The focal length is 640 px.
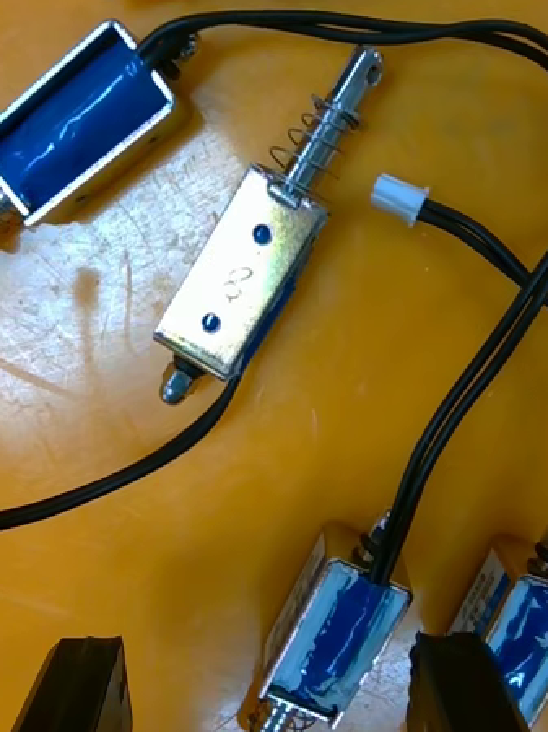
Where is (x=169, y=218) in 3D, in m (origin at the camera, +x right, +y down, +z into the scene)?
(-0.018, -0.025, 0.108)

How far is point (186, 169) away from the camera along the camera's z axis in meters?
0.106

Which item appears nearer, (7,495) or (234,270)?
(234,270)

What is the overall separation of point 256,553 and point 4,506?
4.9 cm

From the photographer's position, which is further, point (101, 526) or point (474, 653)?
point (101, 526)

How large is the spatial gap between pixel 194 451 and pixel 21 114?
2.44 inches

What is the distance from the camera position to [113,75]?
0.091 metres

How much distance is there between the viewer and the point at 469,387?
10.1 centimetres

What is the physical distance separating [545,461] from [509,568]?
2.0 centimetres

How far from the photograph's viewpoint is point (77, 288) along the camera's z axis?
11.2 centimetres

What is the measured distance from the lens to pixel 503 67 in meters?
0.098

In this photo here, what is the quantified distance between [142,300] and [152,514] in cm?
4.0

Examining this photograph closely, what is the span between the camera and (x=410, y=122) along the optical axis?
101mm

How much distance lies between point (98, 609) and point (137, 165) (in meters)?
0.084

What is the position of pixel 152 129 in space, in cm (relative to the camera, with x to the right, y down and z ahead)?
(-1.8, -3.5, 9.3)

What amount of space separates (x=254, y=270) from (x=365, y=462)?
0.139 feet

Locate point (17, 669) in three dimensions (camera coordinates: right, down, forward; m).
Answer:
(-0.052, 0.062, 0.130)

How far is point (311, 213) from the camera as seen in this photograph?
0.298 ft

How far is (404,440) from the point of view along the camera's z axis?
0.371 feet

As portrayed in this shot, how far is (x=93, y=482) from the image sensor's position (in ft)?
0.375

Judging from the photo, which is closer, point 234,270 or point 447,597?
point 234,270
